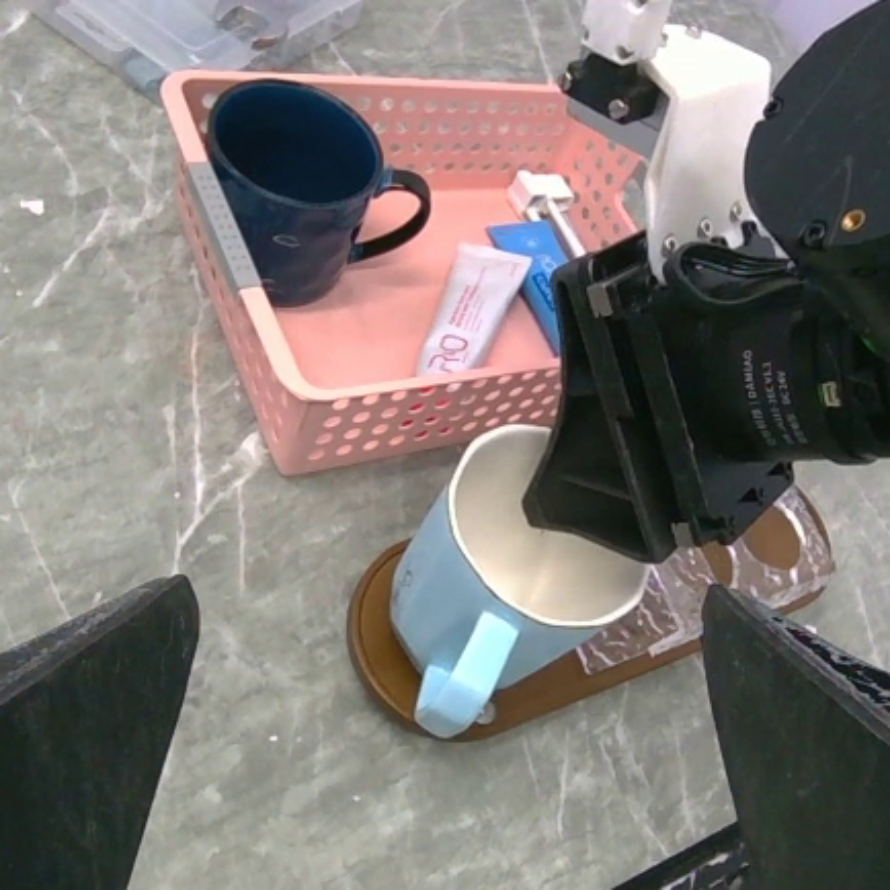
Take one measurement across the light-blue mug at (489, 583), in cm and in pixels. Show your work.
Real size ≈ 7.3 cm
Opposite edges: (435, 507), (546, 664)
Apparent size = √((546 − 435)² + (664 − 507)²) = 192 px
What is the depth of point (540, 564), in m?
0.363
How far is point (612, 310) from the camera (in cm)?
25.6
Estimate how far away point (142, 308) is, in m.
0.470
